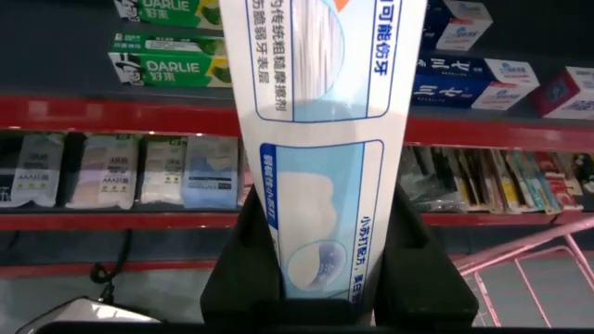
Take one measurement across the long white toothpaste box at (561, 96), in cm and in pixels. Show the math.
Real size ≈ 6.8 cm
Opposite edges: (561, 72), (561, 118)
Apparent size = 118 − 72 = 46 px
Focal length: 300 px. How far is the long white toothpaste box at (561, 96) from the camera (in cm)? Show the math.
Depth = focal length × real size / apparent size = 300 × 6.8 / 46 = 44.3 cm
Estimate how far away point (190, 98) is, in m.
0.35
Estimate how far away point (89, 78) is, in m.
0.34
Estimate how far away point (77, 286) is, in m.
1.01
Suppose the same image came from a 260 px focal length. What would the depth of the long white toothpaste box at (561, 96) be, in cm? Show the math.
Depth = focal length × real size / apparent size = 260 × 6.8 / 46 = 38.4 cm
